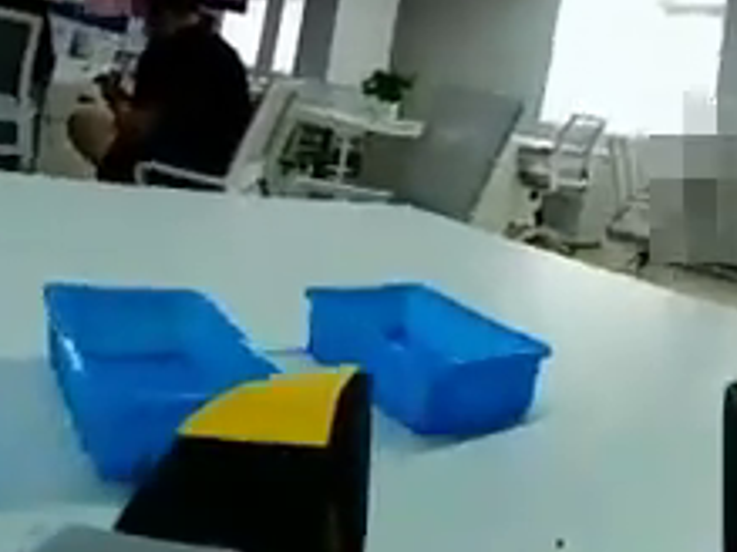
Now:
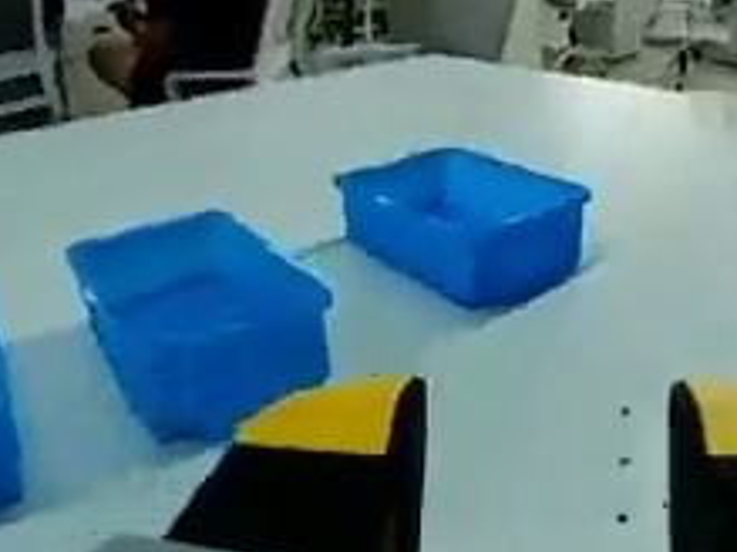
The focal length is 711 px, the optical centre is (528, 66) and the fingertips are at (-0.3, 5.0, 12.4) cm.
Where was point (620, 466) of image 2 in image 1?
out of view
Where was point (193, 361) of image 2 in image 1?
[152, 424]
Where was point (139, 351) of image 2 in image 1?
[101, 401]
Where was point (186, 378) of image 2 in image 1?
[143, 438]
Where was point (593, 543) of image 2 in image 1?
out of view
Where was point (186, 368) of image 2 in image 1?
[144, 429]
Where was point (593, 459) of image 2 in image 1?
out of view
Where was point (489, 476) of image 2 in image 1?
out of view
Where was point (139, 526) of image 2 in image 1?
[89, 519]
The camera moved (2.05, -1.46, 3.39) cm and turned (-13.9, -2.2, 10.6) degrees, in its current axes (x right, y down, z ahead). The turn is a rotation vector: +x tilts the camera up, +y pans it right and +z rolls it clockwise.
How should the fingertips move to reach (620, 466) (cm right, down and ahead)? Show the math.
In image 1: out of view, so can't triangulate
Estimated depth ≈ 28.7 cm
Right of the camera ≈ 4.2 cm
Down from the camera ≈ 18.3 cm
Offset = (right, down, depth) - fingertips = (4.2, 18.3, 28.7) - (-0.3, 5.0, 12.4) = (4.5, 13.3, 16.3) cm
Between the fingers? no
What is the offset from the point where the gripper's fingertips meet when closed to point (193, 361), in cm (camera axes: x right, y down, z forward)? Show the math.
In image 1: (152, 424)
Lens distortion: too large to triangulate
Estimated depth ≈ 29.2 cm
Right of the camera ≈ -16.0 cm
Down from the camera ≈ 14.1 cm
Offset = (right, down, depth) - fingertips = (-16.0, 14.1, 29.2) - (-0.3, 5.0, 12.4) = (-15.7, 9.1, 16.8) cm
Between the fingers? no
